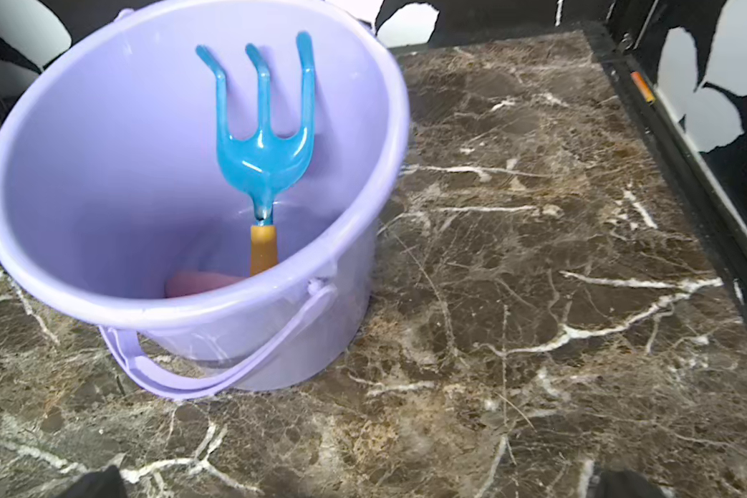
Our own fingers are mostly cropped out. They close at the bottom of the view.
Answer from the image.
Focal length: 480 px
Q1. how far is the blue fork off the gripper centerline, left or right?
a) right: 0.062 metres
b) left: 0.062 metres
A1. b

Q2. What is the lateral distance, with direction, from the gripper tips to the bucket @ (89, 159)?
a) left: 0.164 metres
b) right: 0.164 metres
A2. a

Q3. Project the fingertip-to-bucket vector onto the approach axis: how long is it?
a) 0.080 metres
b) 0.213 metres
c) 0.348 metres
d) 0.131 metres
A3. b

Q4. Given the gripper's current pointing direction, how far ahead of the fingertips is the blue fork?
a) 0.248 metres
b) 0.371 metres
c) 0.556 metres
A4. a

